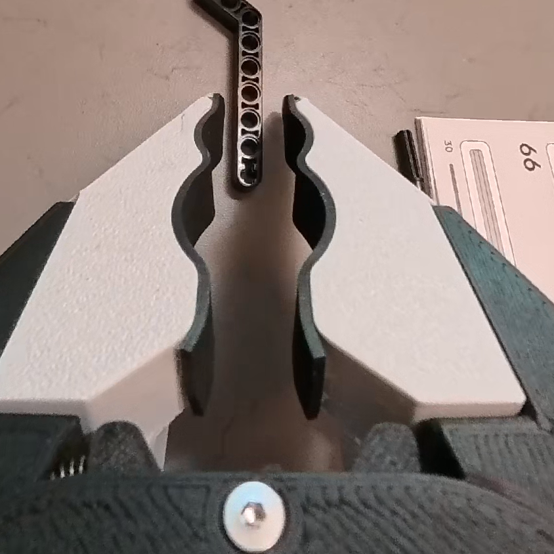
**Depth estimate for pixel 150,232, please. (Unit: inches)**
3.4

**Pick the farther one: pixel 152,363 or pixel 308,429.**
pixel 308,429

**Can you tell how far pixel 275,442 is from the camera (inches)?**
5.9

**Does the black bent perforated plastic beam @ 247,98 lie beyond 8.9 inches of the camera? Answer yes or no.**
No

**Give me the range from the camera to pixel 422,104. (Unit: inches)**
6.5

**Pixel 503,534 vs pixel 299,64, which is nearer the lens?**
pixel 503,534

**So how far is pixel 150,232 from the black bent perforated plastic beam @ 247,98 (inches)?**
3.1

